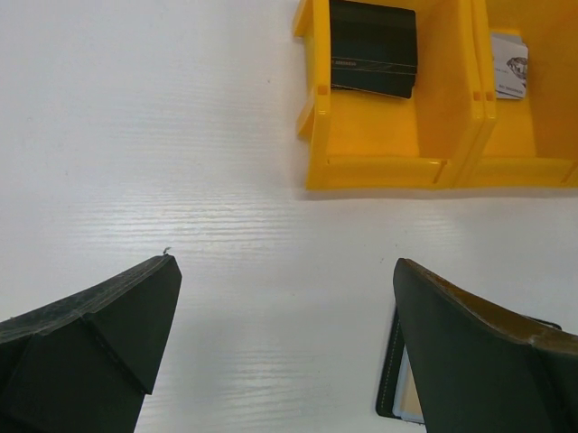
- real distance pixel column 261, row 243 to pixel column 531, row 344: 25.0 centimeters.
- pixel column 557, row 185 range from camera: 33.2 centimeters.
- pixel column 531, row 344-pixel column 422, row 37 closer to camera: Pixel column 531, row 344.
- depth of pixel column 12, row 49: 29.8 centimeters.
- estimated depth of pixel column 209, row 233: 30.3 centimeters.
